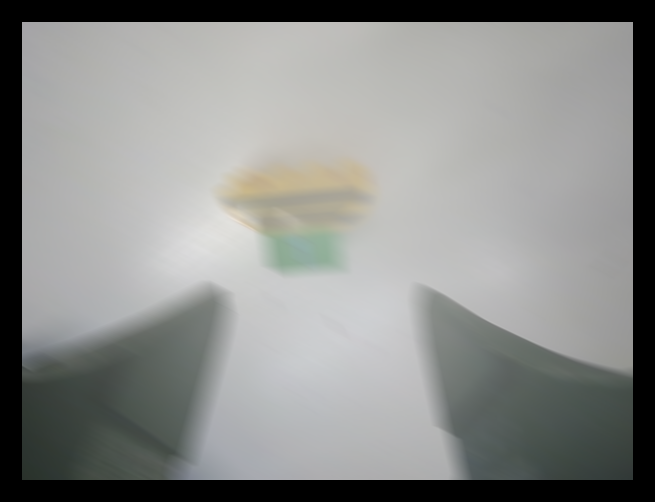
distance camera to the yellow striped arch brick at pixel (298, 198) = 0.153m
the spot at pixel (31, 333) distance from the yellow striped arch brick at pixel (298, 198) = 0.195m
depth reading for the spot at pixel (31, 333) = 0.223m
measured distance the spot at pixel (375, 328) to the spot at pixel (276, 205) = 0.096m
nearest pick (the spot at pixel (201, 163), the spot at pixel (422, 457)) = the spot at pixel (201, 163)
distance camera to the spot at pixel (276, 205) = 0.155m
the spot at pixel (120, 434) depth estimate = 0.079m
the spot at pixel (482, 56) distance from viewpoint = 0.160m
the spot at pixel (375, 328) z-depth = 0.211m
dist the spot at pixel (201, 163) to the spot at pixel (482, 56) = 0.137m
